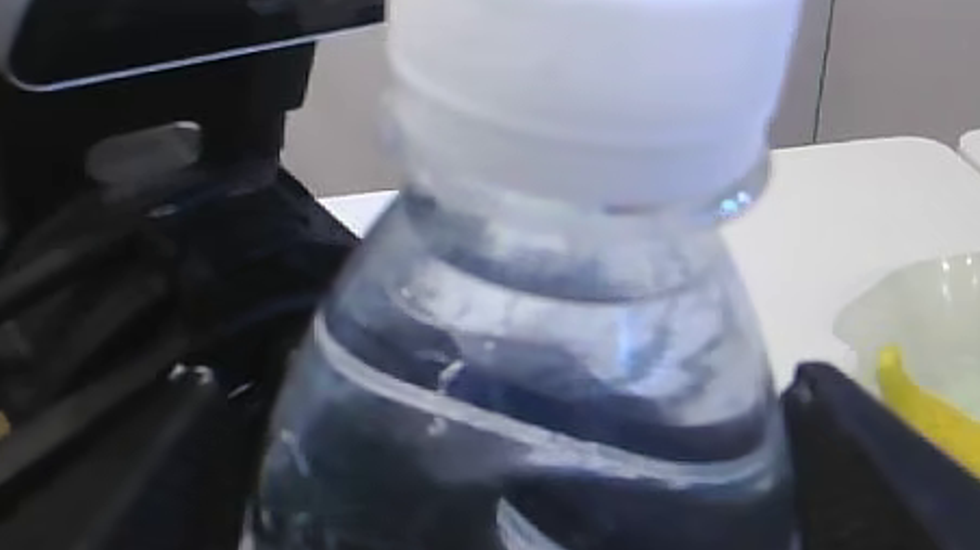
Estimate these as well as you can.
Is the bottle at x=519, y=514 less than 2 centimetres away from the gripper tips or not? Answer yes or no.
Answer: no
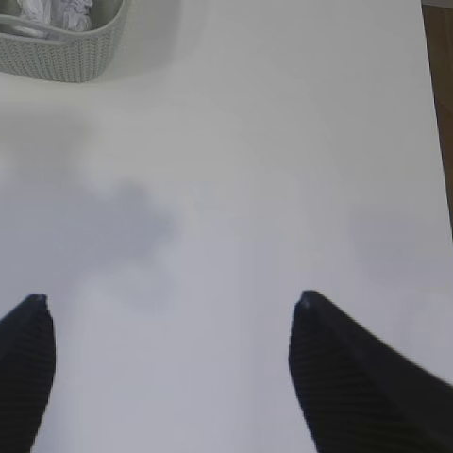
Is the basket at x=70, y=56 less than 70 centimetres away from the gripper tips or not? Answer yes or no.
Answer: yes
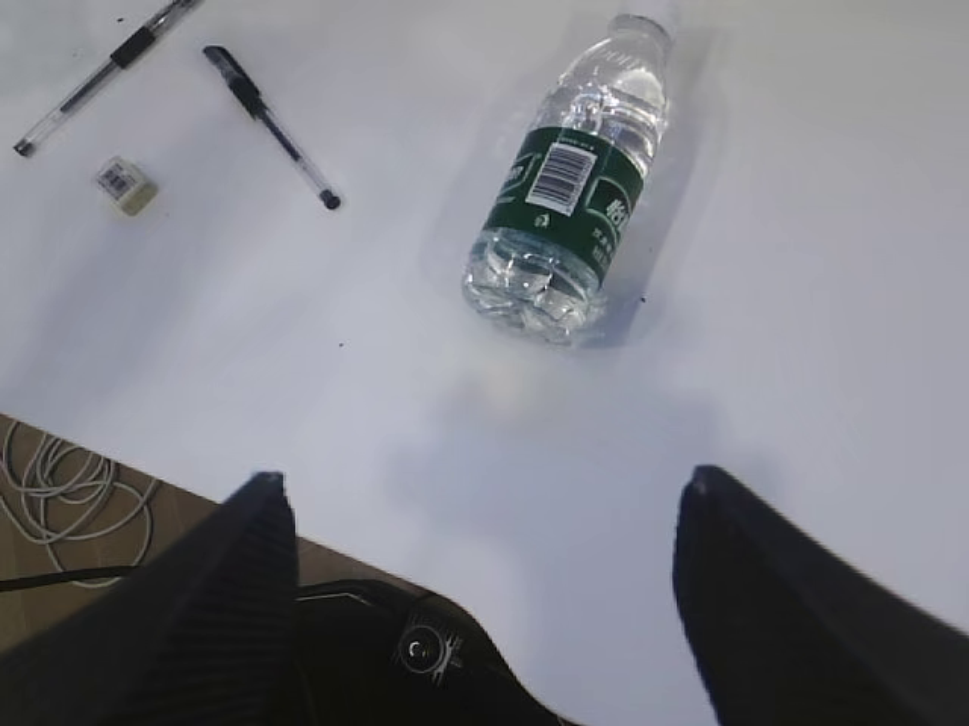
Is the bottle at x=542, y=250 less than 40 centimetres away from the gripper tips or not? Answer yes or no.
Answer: yes
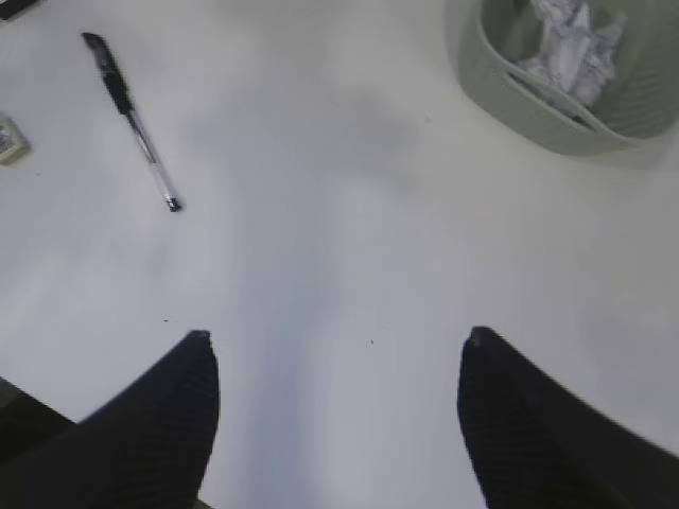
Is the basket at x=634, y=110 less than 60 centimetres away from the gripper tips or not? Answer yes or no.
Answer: yes
